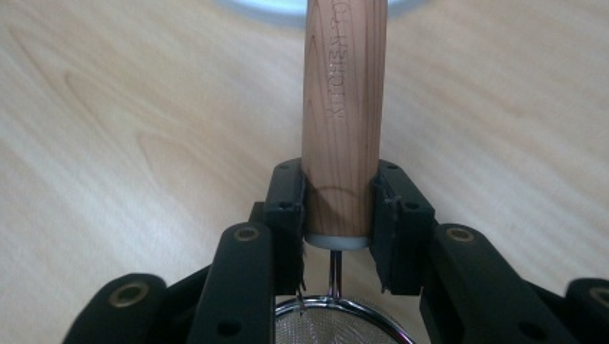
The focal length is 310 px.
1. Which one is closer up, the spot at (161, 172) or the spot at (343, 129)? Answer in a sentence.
Between the spot at (161, 172) and the spot at (343, 129), the one that comes first in depth is the spot at (343, 129).
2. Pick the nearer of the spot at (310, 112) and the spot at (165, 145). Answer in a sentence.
Of the two, the spot at (310, 112) and the spot at (165, 145), the one nearest the camera is the spot at (310, 112).
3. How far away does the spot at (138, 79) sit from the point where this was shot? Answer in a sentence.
From the viewpoint of this photo, the spot at (138, 79) is 17.0 cm away.
